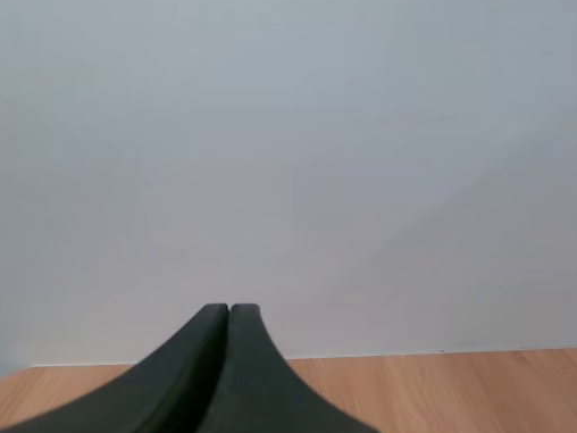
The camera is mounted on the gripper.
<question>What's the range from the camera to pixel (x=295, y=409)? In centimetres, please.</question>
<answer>6.6 cm</answer>
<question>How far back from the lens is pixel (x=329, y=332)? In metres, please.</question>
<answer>0.459 m</answer>
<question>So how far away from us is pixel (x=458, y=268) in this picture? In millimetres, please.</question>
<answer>427 mm</answer>
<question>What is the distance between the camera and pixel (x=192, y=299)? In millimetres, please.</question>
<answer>446 mm</answer>
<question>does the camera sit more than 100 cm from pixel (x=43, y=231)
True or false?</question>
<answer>false</answer>
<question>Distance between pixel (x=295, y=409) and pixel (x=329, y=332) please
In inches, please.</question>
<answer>16.0 in</answer>
